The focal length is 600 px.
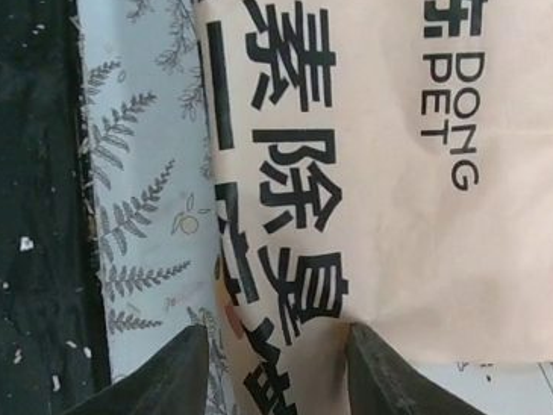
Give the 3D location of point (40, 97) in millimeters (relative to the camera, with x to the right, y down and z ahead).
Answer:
(-98, -45, 253)

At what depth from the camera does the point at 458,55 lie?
0.143 metres

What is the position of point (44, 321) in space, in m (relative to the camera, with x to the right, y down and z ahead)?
(-0.097, 0.048, 0.246)

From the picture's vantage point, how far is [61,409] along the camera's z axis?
0.244 m

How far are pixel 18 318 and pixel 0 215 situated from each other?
4.3 centimetres

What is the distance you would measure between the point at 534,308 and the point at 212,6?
0.109 m

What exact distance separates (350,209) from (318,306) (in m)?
0.024

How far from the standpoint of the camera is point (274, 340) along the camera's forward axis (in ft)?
0.452

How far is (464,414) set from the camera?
8.7 cm

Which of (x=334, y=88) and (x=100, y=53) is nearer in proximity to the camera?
(x=334, y=88)

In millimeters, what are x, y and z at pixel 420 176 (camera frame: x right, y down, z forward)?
(35, -7, 146)

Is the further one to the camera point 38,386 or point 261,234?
point 38,386

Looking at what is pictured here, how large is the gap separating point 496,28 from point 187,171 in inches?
5.73

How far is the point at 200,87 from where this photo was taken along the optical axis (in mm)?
259

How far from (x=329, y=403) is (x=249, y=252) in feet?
0.146

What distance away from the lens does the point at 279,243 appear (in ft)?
0.446

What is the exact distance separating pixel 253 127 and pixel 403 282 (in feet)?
0.175

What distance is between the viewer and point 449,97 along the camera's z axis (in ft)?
0.475

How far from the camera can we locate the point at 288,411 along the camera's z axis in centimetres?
14.1

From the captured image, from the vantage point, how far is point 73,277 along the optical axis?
0.248m

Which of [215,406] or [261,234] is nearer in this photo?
[261,234]
